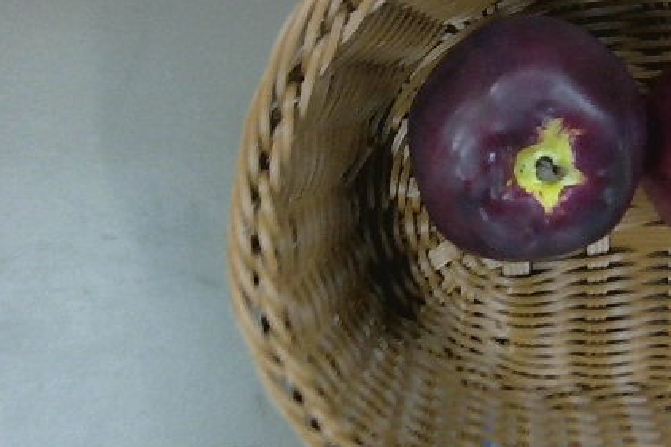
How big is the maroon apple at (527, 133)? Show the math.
Real size ≈ 7.7 cm
Opposite edges: (527, 16), (527, 260)
Size in pixels = 260 - 16 = 244 px
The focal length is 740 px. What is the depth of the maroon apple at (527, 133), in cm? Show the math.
Depth = focal length * real size / size in pixels = 740 * 7.7 / 244 = 23.4 cm
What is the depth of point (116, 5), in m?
0.29
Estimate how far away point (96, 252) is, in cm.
31.2
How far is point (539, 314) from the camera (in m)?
0.31
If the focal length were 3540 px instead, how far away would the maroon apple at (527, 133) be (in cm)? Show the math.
Depth = focal length * real size / size in pixels = 3540 * 7.7 / 244 = 111.7 cm
